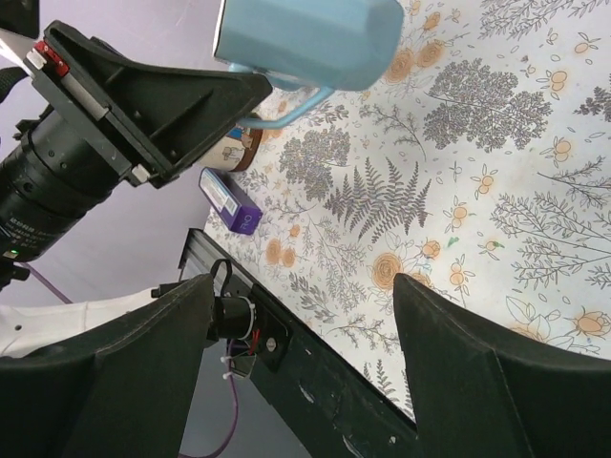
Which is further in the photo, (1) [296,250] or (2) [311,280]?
(1) [296,250]

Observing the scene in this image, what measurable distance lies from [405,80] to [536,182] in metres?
0.194

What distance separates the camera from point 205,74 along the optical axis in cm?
22.3

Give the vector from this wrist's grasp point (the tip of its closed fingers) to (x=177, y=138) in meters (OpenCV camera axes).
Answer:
(-0.078, -0.077, 0.081)

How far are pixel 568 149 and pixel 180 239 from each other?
0.708 meters

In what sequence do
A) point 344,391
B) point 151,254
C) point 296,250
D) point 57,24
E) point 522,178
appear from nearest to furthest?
point 57,24
point 522,178
point 344,391
point 296,250
point 151,254

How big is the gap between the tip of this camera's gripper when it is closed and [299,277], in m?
0.364

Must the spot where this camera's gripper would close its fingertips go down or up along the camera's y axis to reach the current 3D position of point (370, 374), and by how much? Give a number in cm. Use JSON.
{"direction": "down", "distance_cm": 13.0}

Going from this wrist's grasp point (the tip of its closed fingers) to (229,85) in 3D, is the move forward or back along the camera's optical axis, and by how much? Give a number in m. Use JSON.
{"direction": "forward", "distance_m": 0.080}

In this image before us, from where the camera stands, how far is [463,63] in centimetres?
36.8

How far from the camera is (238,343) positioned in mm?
601

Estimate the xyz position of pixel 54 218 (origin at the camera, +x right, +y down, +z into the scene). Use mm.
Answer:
(-161, -9, 238)

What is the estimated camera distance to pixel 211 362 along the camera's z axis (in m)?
0.660

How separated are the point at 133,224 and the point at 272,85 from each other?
0.584 meters

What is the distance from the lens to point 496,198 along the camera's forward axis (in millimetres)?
322

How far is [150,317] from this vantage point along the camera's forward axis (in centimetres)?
9.7

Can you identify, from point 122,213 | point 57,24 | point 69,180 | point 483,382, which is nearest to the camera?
point 483,382

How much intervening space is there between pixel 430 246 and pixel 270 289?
10.58 inches

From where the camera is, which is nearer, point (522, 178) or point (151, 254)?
point (522, 178)

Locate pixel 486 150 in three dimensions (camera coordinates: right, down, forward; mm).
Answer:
(163, -75, 337)

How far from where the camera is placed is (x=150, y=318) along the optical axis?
0.096m

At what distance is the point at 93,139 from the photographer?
0.210m

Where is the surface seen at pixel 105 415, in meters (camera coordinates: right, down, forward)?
(-0.038, 0.035, 0.071)

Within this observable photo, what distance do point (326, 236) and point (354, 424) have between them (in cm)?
21.9

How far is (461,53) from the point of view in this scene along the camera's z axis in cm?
37.2

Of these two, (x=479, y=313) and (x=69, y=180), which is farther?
(x=479, y=313)

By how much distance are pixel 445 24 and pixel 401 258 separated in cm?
25.1
